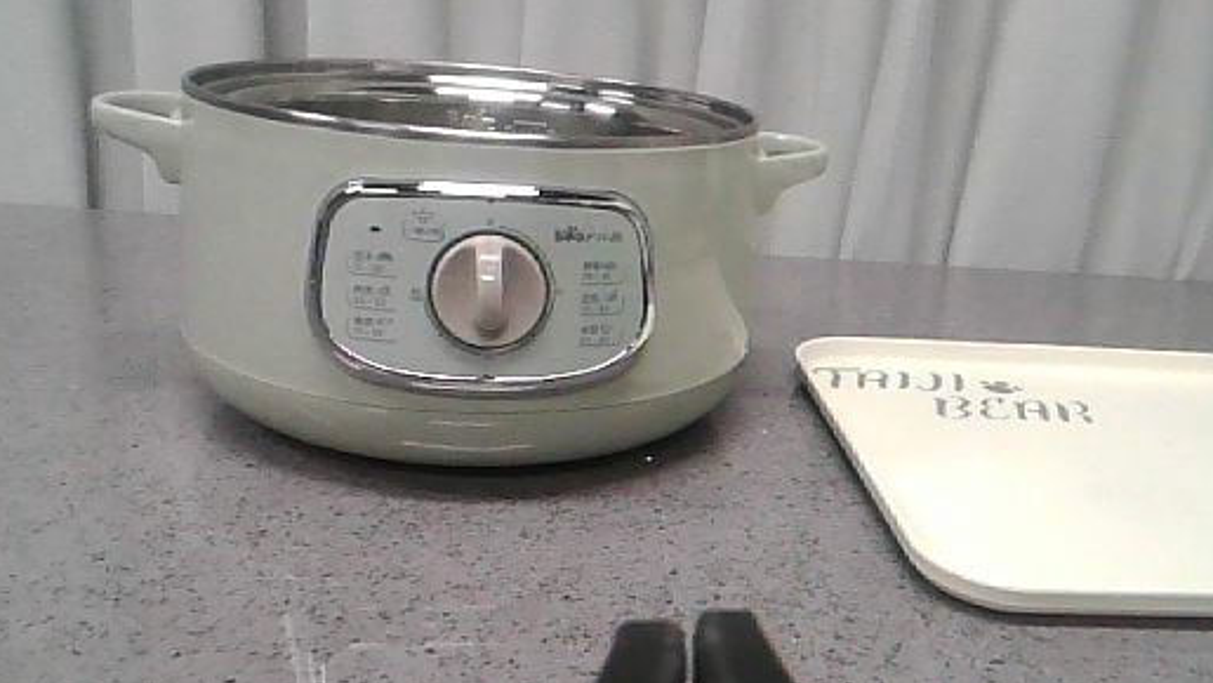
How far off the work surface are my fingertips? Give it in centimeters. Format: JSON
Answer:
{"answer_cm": 12.4}
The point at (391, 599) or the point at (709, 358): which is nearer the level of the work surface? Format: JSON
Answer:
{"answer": "point at (391, 599)"}
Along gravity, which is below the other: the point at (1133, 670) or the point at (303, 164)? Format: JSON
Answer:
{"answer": "point at (1133, 670)"}
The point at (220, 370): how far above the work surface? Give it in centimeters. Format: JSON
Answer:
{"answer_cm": 3.6}
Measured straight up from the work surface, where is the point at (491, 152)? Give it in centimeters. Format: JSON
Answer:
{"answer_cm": 12.9}
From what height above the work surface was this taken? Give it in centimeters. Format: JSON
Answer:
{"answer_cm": 19.4}
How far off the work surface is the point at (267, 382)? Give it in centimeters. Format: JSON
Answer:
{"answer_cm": 3.9}
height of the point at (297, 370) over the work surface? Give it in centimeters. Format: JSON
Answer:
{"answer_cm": 4.6}
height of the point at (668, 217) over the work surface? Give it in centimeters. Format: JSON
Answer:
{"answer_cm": 10.7}
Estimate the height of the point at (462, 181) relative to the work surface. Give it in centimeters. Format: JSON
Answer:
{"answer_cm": 11.9}
